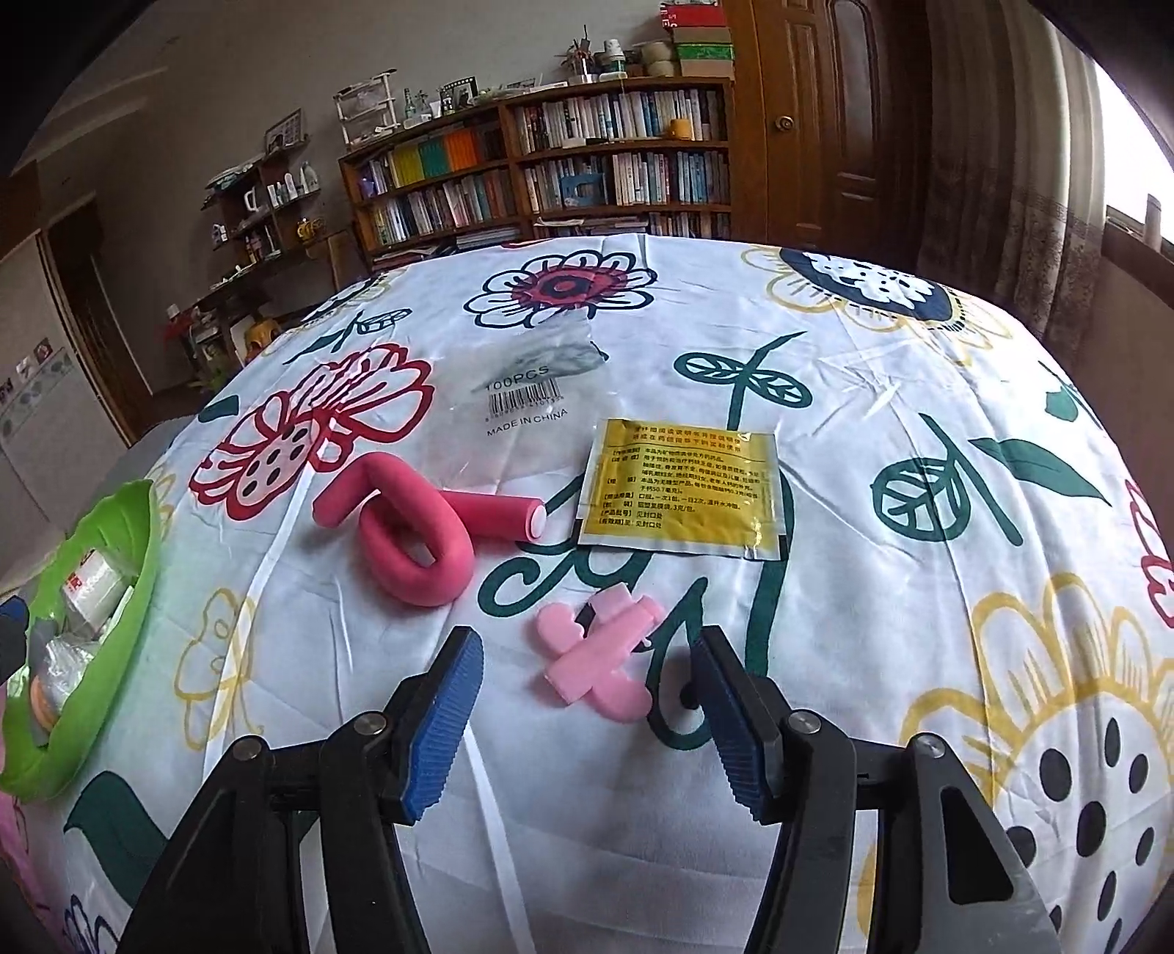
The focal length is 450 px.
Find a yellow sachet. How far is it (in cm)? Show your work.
Pixel: (682, 487)
Opposite edges: (584, 480), (782, 497)
Apparent size = √((782 − 584)² + (497 − 480)²) = 199 px
Actual size ≈ 7.4 cm
Distance from the camera = focal length × actual size / apparent size = 450 × 7.4 / 199 = 16.7 cm
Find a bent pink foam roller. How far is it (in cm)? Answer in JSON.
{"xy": [419, 529], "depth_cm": 14.3}
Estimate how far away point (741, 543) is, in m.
0.145
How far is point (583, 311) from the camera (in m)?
0.271
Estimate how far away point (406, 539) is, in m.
0.158
